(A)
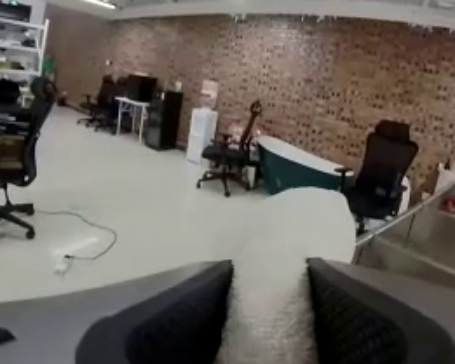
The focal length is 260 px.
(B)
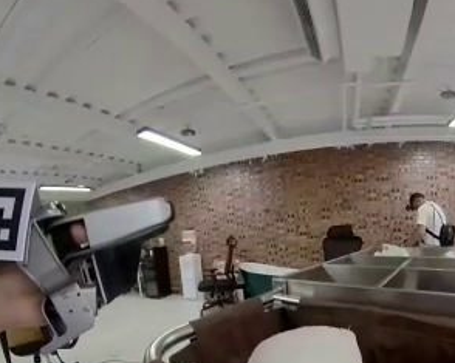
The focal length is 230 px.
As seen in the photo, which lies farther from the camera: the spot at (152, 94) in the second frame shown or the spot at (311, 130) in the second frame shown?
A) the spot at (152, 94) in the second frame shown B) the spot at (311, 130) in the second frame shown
B)

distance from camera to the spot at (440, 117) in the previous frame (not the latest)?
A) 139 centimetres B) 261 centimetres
B)

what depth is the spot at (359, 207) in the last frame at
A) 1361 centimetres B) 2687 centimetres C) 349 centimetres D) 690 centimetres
C)

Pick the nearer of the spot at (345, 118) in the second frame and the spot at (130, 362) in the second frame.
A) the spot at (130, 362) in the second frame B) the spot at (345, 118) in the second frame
A)

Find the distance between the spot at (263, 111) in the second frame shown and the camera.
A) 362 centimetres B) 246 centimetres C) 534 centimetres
A)

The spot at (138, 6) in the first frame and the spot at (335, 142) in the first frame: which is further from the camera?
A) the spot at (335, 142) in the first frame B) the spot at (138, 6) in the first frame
B)

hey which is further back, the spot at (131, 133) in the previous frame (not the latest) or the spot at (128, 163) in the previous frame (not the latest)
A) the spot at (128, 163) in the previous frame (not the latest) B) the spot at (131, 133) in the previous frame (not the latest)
B)

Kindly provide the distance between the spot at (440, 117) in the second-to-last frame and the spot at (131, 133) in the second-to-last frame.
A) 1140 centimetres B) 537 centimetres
B)

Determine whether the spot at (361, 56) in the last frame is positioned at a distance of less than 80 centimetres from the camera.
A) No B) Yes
A)

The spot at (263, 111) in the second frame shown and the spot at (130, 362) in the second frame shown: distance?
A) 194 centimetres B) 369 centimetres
B)

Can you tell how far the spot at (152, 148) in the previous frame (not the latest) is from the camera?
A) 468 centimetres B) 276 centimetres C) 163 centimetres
A)

